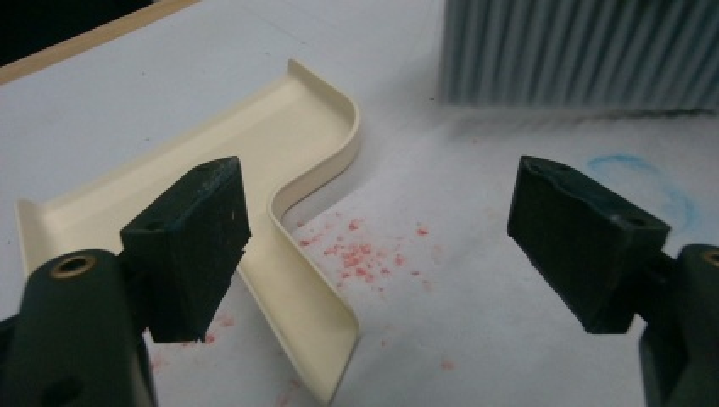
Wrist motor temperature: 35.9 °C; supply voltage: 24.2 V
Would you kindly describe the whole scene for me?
Two dark gripper fingers reach in over a pale work surface, with a shallow, curved-edged plastic piece lying on the left. Small coloured smudges are scattered on the surface, and a ridged grey object stands at the back right.
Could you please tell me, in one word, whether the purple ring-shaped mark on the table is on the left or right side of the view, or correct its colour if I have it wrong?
Blue
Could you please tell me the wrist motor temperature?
The wrist motor temperature is 35.9 °C.
How far is the point @ (297, 297) from me, looking through this camera?
15.8 cm
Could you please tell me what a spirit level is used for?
A spirit level is used to check whether a surface is perfectly horizontal or vertical.
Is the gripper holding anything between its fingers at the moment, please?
No, nothing is held.
